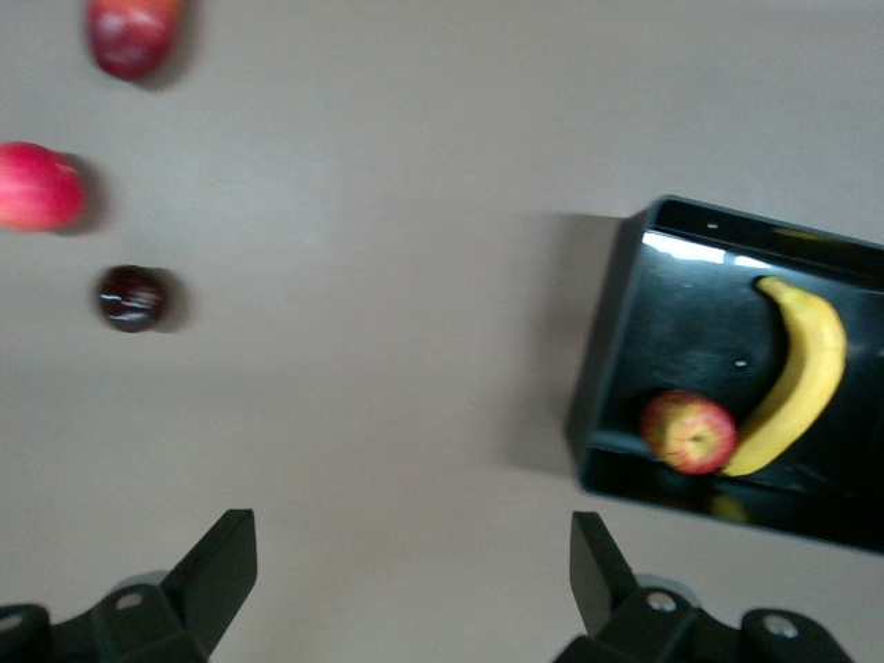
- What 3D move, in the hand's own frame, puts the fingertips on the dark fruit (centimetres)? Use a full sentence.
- To bring the fingertips to the dark fruit, the gripper must move 26.3 cm to the left, 7.0 cm up and 30.3 cm forward.
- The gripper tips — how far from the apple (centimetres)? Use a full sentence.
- The gap between the jaw tips and the apple is about 36.1 cm.
